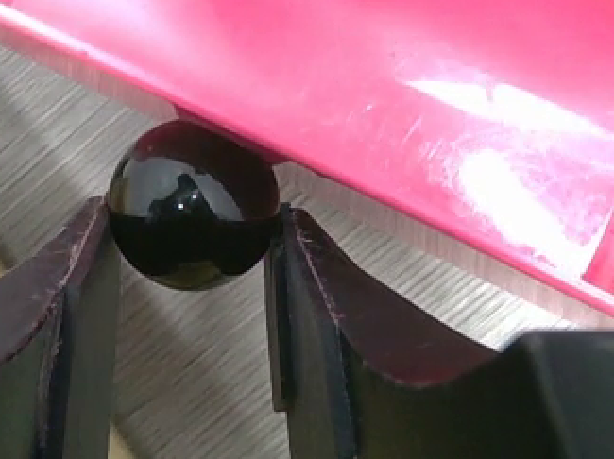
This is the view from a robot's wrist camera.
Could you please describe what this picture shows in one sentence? A shiny black ball-shaped knob sits between two dark gripper fingers, next to a glossy pink drawer-like object above a grey, wood-grained surface.
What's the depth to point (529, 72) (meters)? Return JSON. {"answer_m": 0.158}
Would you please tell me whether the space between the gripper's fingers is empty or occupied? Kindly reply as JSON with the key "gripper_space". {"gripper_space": "occupied"}
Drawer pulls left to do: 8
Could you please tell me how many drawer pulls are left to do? 8 drawer pulls
